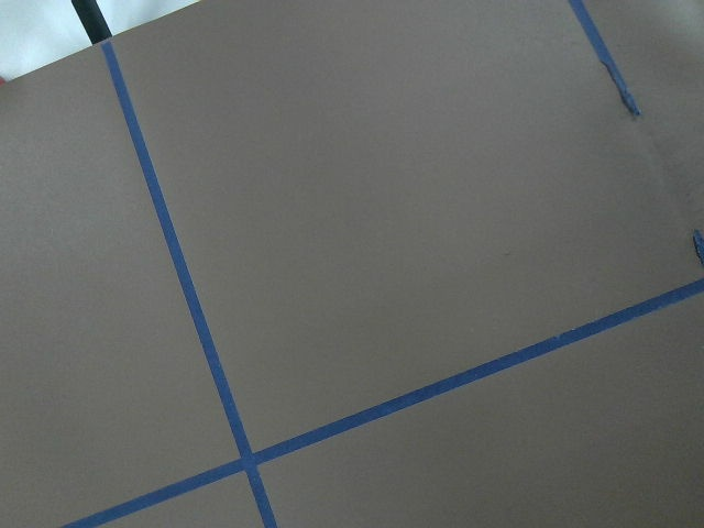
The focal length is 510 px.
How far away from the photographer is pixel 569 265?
0.417 m

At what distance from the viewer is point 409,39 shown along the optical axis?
0.452m

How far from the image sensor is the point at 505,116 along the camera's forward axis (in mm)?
437

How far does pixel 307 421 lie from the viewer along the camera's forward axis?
1.372ft

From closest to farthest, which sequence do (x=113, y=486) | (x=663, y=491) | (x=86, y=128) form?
(x=663, y=491), (x=113, y=486), (x=86, y=128)

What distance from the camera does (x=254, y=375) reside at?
0.426 metres

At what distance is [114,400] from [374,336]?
0.742 feet

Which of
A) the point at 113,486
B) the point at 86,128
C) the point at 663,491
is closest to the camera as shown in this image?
the point at 663,491

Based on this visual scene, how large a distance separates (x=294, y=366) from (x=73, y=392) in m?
0.192

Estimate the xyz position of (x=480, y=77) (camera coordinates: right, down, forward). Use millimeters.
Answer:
(110, -164, 443)

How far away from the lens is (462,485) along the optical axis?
0.403m

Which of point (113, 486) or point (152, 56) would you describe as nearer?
point (113, 486)

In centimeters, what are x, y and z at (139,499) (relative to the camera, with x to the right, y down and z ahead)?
(-17.6, 19.2, 42.1)

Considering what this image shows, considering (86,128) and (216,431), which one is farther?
(86,128)

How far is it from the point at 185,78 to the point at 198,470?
1.121 ft

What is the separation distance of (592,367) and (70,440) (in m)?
0.434

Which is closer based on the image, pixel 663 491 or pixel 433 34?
pixel 663 491

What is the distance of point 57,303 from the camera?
1.465ft

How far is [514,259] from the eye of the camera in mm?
421

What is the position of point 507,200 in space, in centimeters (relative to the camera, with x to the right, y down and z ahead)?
(13.0, -5.5, 42.8)

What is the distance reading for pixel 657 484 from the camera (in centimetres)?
39.2

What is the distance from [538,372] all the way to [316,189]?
0.237 meters

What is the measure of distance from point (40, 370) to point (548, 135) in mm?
478
